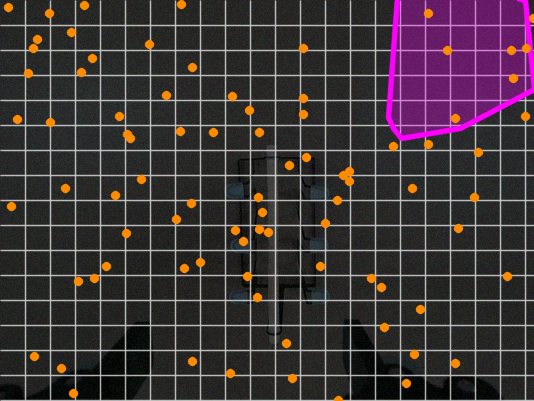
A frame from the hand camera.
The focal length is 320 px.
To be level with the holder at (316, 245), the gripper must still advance 10.2 inches.
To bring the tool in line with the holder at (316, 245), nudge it right.
